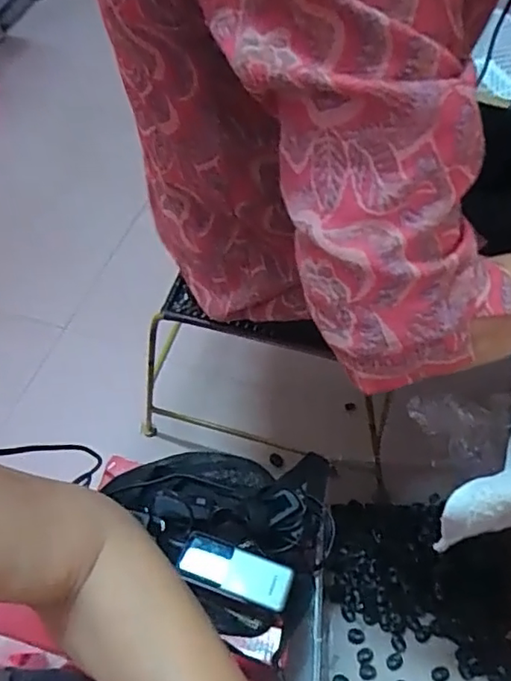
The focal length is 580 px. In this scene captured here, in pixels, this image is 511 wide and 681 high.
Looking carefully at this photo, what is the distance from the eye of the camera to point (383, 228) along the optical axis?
0.31 metres

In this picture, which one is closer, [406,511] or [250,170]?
[250,170]

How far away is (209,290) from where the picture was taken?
1.937ft

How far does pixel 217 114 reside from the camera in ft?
1.42

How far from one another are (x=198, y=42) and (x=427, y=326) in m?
0.23

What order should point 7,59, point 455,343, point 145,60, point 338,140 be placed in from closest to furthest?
point 338,140, point 455,343, point 145,60, point 7,59

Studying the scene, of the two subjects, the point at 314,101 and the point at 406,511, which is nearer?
the point at 314,101

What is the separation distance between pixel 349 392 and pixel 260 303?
0.43 metres

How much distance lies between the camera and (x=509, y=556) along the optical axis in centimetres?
77.2

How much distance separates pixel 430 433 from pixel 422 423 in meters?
0.02

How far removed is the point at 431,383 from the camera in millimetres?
895

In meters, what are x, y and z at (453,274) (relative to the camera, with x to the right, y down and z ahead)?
(0.108, -0.036, 0.318)

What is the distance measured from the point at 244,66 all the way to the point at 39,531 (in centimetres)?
25.2

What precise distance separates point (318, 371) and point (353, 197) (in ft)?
2.25

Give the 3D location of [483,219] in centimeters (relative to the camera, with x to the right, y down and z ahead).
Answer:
(22.5, -11.9, 57.3)

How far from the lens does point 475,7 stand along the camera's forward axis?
47.7 cm

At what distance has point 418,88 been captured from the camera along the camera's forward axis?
271mm

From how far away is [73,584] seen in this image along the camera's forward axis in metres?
0.29

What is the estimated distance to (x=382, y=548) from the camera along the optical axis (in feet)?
2.66

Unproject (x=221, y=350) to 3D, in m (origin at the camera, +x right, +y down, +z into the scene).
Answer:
(-0.059, 0.018, 1.028)

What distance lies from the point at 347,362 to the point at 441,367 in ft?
0.19

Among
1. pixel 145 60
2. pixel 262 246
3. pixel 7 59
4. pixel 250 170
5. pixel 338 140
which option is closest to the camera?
pixel 338 140

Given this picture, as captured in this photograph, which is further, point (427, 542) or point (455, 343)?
point (427, 542)
